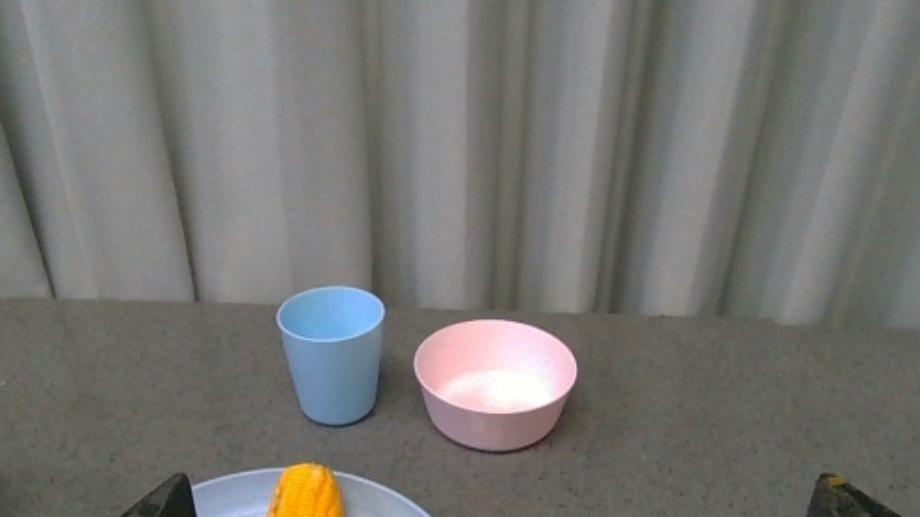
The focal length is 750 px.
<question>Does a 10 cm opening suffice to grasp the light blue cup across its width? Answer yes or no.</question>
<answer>yes</answer>
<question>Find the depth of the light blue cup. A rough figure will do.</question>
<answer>52 cm</answer>
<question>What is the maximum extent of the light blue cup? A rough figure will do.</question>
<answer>11 cm</answer>
